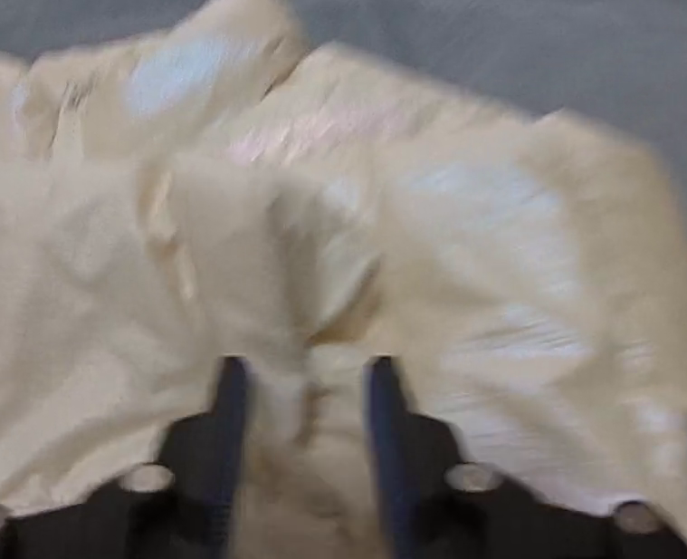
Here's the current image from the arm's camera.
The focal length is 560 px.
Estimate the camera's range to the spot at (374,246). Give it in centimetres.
It's 16.5 cm away.
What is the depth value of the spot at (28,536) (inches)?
2.7 in.
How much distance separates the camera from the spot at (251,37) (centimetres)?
The depth is 25.3 cm.
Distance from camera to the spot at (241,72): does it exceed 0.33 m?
no
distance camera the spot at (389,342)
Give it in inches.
The depth is 6.1 in.
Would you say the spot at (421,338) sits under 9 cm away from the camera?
no
